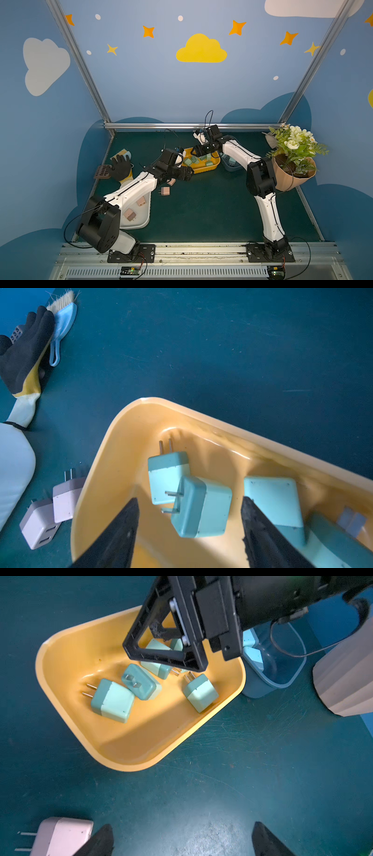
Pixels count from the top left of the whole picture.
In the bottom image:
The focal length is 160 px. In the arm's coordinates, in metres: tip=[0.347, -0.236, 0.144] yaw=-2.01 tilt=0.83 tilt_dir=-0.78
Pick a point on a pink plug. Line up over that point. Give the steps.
Pink plug: at (61, 837)
Where the gripper would land: (149, 800)
Gap right in the image: about -0.086 m
Gap up in the image: about -0.026 m
Image right, in the arm's axes = (cos(yaw), sin(yaw)) = (cos(-2.01), sin(-2.01)) = (-0.425, -0.905)
Image up, in the arm's axes = (-sin(yaw), cos(yaw)) = (0.905, -0.425)
Move = gap right * image right + gap up * image up = -0.086 * (-0.425, -0.905) + (-0.026) * (0.905, -0.425) = (0.013, 0.089) m
New position = tip + move = (0.347, -0.236) + (0.013, 0.089) = (0.360, -0.147) m
Length of the move = sqrt(0.013^2 + 0.089^2) = 0.090 m
Already lined up (within 0.02 m)? 0.090 >= 0.02, so no
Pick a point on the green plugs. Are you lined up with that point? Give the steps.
Green plugs: at (113, 701)
Where the gripper would land: (149, 800)
Gap right in the image: about -0.054 m
Gap up in the image: about 0.110 m
Image right, in the arm's axes = (cos(yaw), sin(yaw)) = (cos(-2.01), sin(-2.01)) = (-0.425, -0.905)
Image up, in the arm's axes = (-sin(yaw), cos(yaw)) = (0.905, -0.425)
Move = gap right * image right + gap up * image up = -0.054 * (-0.425, -0.905) + 0.110 * (0.905, -0.425) = (0.122, 0.002) m
New position = tip + move = (0.347, -0.236) + (0.122, 0.002) = (0.469, -0.234) m
Length of the move = sqrt(0.122^2 + 0.002^2) = 0.122 m
Lined up (within 0.02 m)? 0.122 >= 0.02, so no
